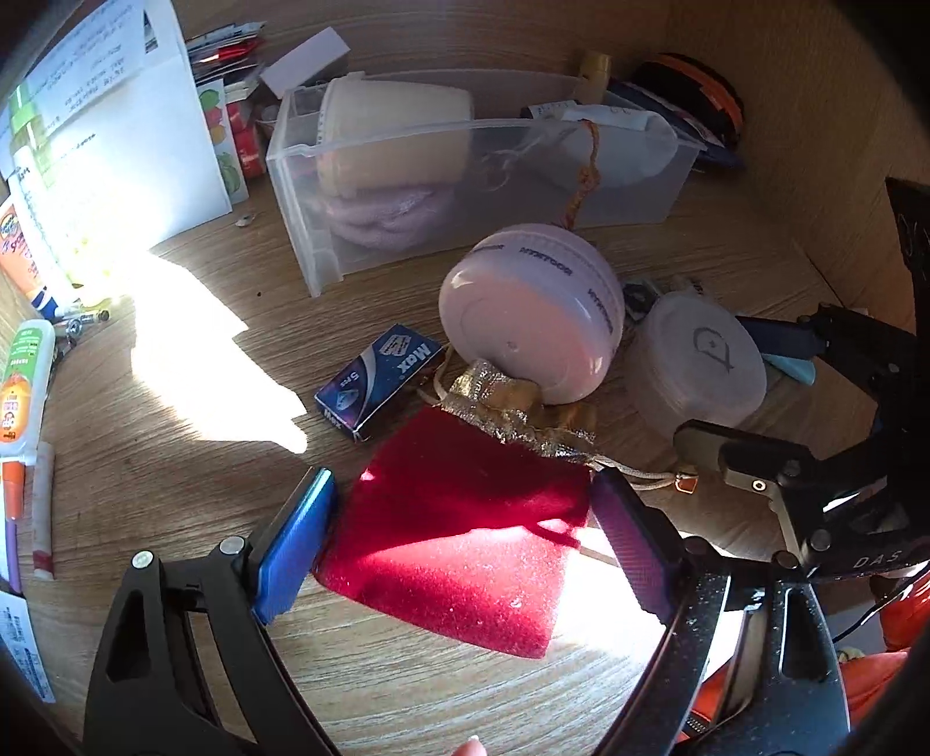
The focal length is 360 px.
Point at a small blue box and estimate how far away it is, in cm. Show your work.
Location: (363, 387)
Opposite edges: (334, 425), (413, 331)
Apparent size = √((413 - 334)² + (425 - 331)²) = 123 px
Real size ≈ 5.0 cm
Distance from the camera = focal length · real size / apparent size = 360 · 5.0 / 123 = 14.6 cm
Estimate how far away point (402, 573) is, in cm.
9.9
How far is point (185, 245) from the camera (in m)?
0.198
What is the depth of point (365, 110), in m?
0.116
